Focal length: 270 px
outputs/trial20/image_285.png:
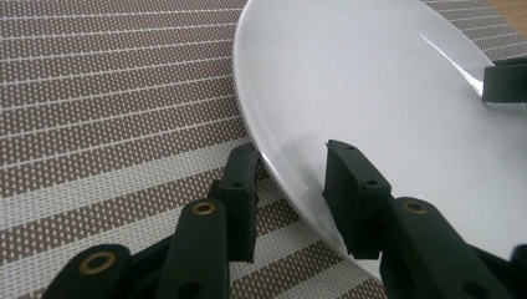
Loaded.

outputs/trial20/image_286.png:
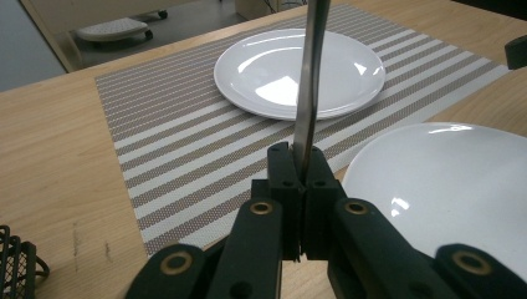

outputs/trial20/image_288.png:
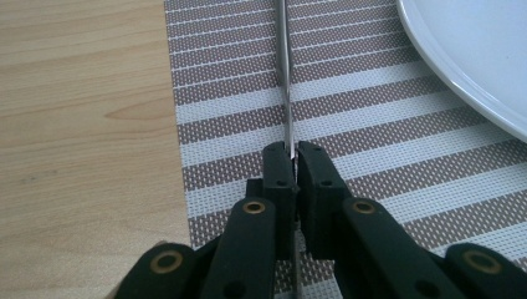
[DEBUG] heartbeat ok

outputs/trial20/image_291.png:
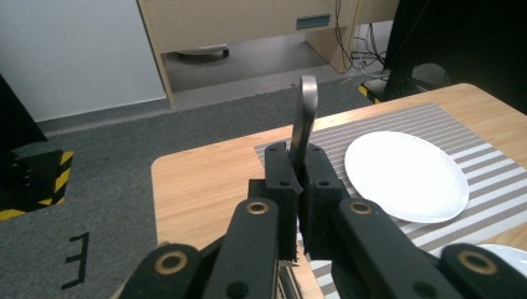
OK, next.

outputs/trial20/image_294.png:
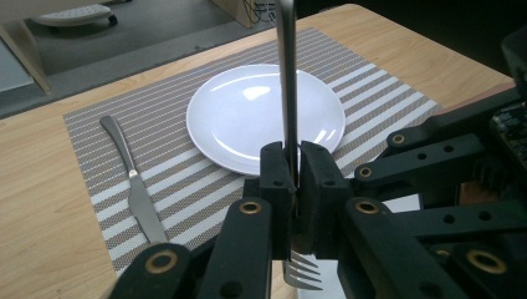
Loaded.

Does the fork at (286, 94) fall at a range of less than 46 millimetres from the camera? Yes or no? No
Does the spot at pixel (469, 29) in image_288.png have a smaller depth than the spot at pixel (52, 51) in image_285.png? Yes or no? No
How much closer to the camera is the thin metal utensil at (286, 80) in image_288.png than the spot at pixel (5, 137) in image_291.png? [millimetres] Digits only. 943
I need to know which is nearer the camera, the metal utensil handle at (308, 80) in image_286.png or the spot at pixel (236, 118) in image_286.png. metal utensil handle at (308, 80) in image_286.png
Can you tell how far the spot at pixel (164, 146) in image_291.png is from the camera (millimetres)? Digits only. 1352
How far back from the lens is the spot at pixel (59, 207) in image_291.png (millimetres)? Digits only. 1104
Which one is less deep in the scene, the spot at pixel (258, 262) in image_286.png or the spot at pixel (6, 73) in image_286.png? spot at pixel (258, 262) in image_286.png
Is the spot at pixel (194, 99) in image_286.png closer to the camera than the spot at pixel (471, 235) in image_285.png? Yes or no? No
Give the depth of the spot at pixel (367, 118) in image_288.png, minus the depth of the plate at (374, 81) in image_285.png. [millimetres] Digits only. -34
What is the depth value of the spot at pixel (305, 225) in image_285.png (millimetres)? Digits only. 119
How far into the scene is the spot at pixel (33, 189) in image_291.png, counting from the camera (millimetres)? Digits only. 1134
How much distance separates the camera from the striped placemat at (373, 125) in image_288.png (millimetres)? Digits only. 128
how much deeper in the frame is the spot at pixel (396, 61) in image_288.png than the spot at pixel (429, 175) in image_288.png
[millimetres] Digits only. 32
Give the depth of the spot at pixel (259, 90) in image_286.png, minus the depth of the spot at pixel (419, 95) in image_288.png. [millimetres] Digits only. 178
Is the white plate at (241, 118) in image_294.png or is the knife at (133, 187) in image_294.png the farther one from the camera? white plate
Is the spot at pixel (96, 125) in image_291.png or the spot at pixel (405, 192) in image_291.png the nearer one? spot at pixel (405, 192) in image_291.png
